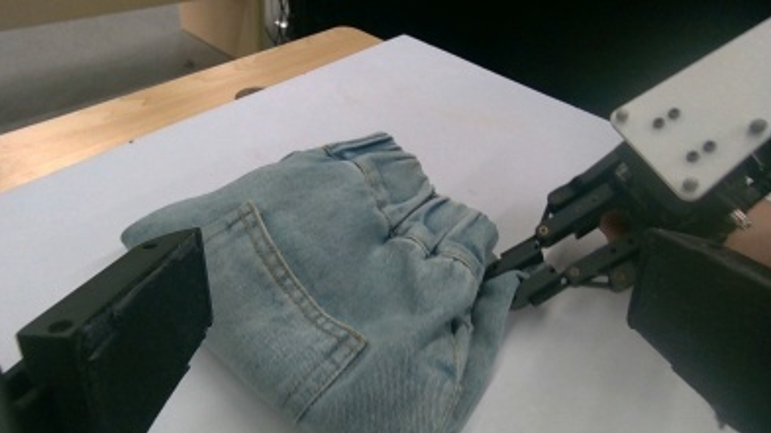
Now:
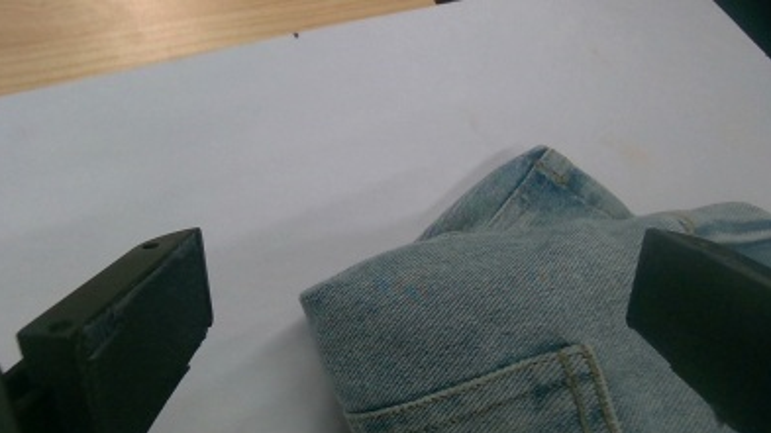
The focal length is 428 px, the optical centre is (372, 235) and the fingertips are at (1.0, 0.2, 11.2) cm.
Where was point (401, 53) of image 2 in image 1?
[204, 133]
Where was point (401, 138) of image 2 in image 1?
[207, 175]
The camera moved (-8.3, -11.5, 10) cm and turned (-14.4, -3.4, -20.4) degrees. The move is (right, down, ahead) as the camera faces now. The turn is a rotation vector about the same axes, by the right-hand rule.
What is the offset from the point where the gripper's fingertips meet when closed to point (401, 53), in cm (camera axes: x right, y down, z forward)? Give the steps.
Match in image 1: (204, 133)
Lens distortion: small
With the camera's turn undone = (204, 133) rotated by (14.4, 3.4, 20.4) degrees = (285, -41)
Shift in x = 285 - 401 = -116 px
Pixels from centre = 285 - 372 = -87 px
Depth = (focal length * move right - pixels from centre * move ahead) / shift = (428 * (-8.3) - (-87) * 10) / (-116) = (-3552.4 - (-870)) / (-116) = -2682.4 / (-116) = 23.1 cm
Right of the camera = (x - centre x) * depth / focal length = (401 - 372) * 23.1 / 428 = 1.6 cm
Down from the camera = (y - centre y) * depth / focal length = (53 - 235) * 23.1 / 428 = -9.8 cm
Offset = (right, down, depth) - fingertips = (1.6, -9.8, 23.1) - (1.0, 0.2, 11.2) = (0.6, -10.0, 11.9) cm
Between the fingers? no
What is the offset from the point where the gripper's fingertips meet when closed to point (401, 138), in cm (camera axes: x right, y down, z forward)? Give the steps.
Match in image 1: (207, 175)
Lens distortion: small
With the camera's turn undone = (207, 175) rotated by (14.4, 3.4, 20.4) degrees = (275, 9)
Shift in y = 9 - 138 = -129 px
Pixels from centre = 9 - 235 = -226 px
Depth = (focal length * move down - pixels from centre * move ahead) / shift = (428 * (-11.5) - (-226) * 10) / (-129) = (-4922 - (-2260)) / (-129) = -2662 / (-129) = 20.6 cm
Right of the camera = (x - centre x) * depth / focal length = (401 - 372) * 20.6 / 428 = 1.4 cm
Down from the camera = (y - centre y) * depth / focal length = (138 - 235) * 20.6 / 428 = -4.7 cm
Offset = (right, down, depth) - fingertips = (1.4, -4.7, 20.6) - (1.0, 0.2, 11.2) = (0.4, -4.9, 9.4) cm
Between the fingers? no
